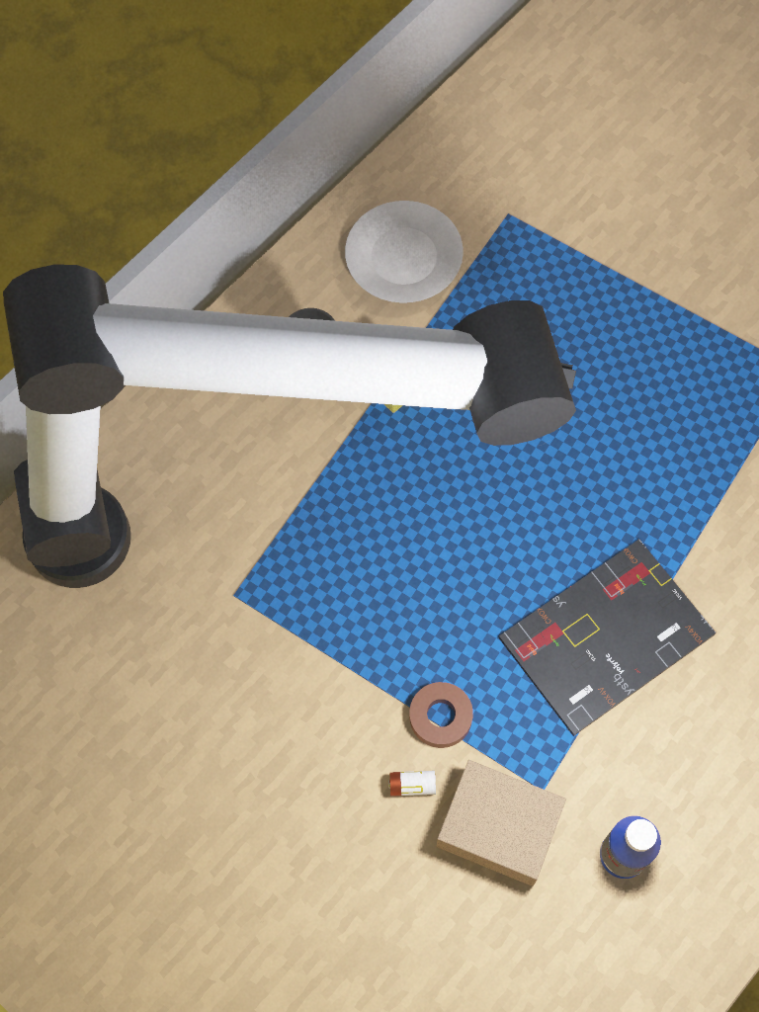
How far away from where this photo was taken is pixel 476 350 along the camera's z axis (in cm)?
133.4

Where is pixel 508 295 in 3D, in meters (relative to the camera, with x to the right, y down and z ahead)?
(0.163, -0.266, 1.872)

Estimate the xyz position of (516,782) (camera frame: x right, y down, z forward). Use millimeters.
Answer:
(147, 296, 1592)

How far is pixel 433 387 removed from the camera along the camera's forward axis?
4.375 ft

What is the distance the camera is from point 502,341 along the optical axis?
133.0 centimetres

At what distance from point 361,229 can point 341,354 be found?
2.025 feet

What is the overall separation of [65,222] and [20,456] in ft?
3.999

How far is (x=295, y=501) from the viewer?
177.5 cm

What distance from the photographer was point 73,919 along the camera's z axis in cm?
160.0

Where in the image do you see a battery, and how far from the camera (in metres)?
[412,783], 1.623 metres

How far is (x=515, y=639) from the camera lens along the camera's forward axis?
1695 mm

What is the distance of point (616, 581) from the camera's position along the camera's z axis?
1.719m

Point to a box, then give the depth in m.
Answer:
[501,822], 1.577 m

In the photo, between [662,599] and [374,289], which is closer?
[662,599]

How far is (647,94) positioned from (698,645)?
2.518ft

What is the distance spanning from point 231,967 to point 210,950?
0.029 m

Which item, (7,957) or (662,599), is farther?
(662,599)

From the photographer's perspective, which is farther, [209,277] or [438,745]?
[209,277]

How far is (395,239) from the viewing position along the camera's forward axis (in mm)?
1902
